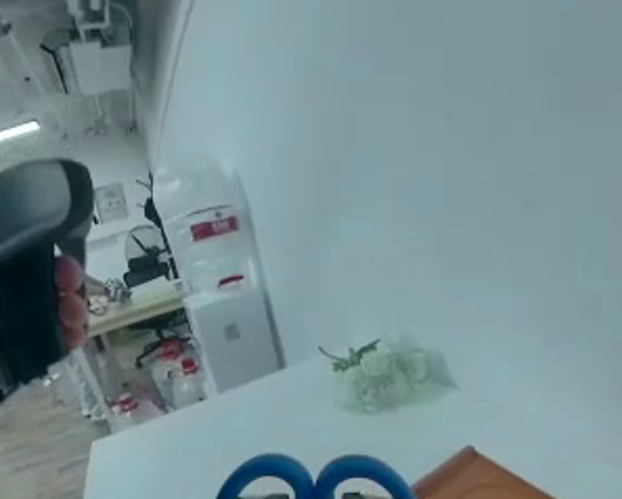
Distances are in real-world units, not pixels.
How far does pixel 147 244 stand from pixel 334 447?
194.64 inches

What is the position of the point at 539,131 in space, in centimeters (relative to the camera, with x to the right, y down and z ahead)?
(24.9, -14.5, 31.6)

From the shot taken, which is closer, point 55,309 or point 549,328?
point 55,309

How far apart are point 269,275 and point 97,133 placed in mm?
5133

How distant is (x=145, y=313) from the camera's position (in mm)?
1887

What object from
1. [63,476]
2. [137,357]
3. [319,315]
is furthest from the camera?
[137,357]

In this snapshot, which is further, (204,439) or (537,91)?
(204,439)

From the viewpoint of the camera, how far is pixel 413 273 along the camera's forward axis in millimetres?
534

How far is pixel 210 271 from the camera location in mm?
1195

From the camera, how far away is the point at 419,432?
0.375 m

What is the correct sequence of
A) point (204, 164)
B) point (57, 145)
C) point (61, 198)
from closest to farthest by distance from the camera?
point (61, 198), point (204, 164), point (57, 145)

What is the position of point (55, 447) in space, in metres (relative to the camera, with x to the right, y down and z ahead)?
(-2.116, 1.453, 1.797)

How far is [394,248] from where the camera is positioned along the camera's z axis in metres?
0.566

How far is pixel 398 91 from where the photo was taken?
0.490 m

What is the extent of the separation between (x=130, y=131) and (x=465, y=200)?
578.6 cm

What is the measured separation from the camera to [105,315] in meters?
1.871

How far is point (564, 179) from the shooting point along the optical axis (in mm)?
299

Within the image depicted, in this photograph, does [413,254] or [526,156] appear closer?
[526,156]

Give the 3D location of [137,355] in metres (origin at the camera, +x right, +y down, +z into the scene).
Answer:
(-2.186, 1.219, 3.489)

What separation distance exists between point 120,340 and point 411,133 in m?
4.404

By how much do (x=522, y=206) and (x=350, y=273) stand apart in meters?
0.410

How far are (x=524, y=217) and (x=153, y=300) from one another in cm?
217.1

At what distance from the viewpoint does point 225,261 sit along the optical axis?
47.53 inches
